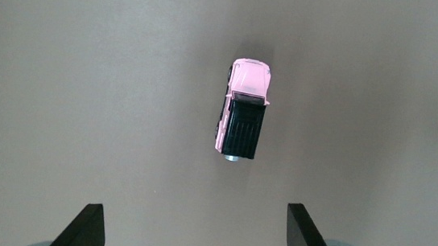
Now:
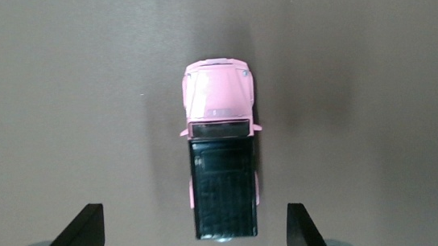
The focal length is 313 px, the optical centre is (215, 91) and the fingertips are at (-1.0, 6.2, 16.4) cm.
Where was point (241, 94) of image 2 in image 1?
[263, 82]
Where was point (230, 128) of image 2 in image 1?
[253, 99]
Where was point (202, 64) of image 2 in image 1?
[246, 61]
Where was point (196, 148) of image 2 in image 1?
[235, 104]
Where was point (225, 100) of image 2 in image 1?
[254, 83]
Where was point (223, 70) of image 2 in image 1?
[257, 67]
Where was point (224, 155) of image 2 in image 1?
[249, 111]
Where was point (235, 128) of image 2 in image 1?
[256, 99]
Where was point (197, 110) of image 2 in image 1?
[237, 85]
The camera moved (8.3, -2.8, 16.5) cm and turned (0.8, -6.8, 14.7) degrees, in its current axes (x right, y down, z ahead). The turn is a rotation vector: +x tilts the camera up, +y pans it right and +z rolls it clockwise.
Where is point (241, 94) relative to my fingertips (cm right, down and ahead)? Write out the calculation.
In image 1: (263, 82)
Lens distortion: small
Without the rotation = (263, 82) rotated by (-0.8, 6.8, -14.7) degrees = (298, 69)
Parallax in x = 298 - 241 = 57 px
Pixels from centre = 298 - 215 = 83 px
Depth = (focal length * move right - pixels from centre * move ahead) / parallax = (313 * 8.3 - 83 * 16.5) / 57 = (2597.9 - 1369.5) / 57 = 1228.4 / 57 = 21.6 cm
Right of the camera = (x - centre x) * depth / focal length = (241 - 215) * 21.6 / 313 = 1.8 cm
Down from the camera = (y - centre y) * depth / focal length = (94 - 91) * 21.6 / 313 = 0.2 cm
Offset = (right, down, depth) - fingertips = (1.8, 0.2, 21.6) - (-1.0, 6.2, 16.4) = (2.8, -6.0, 5.2) cm
Between the fingers? no
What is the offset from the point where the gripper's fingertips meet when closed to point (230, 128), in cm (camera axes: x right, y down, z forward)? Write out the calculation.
In image 1: (253, 99)
Lens distortion: small
Without the rotation = (253, 99) rotated by (-0.8, 6.8, -14.7) degrees = (292, 89)
Parallax in x = 292 - 230 = 62 px
Pixels from centre = 292 - 215 = 77 px
Depth = (focal length * move right - pixels from centre * move ahead) / parallax = (313 * 8.3 - 77 * 16.5) / 62 = (2597.9 - 1270.5) / 62 = 1327.4 / 62 = 21.4 cm
Right of the camera = (x - centre x) * depth / focal length = (230 - 215) * 21.4 / 313 = 1.0 cm
Down from the camera = (y - centre y) * depth / focal length = (128 - 91) * 21.4 / 313 = 2.5 cm
Offset = (right, down, depth) - fingertips = (1.0, 2.5, 21.4) - (-1.0, 6.2, 16.4) = (2.0, -3.7, 5.0) cm
Between the fingers? no
